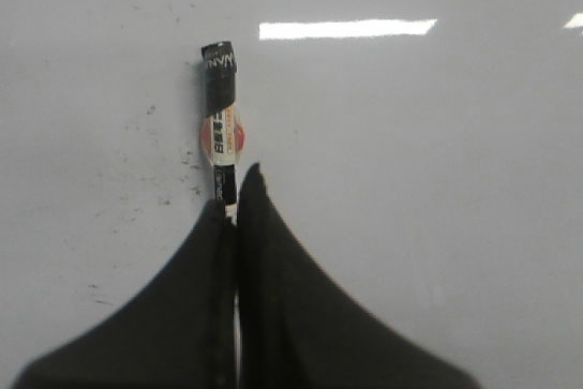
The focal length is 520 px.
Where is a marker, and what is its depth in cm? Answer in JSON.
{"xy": [222, 135], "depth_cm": 34.1}
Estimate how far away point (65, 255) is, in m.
0.377
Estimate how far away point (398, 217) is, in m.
0.378
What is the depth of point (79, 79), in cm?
36.0
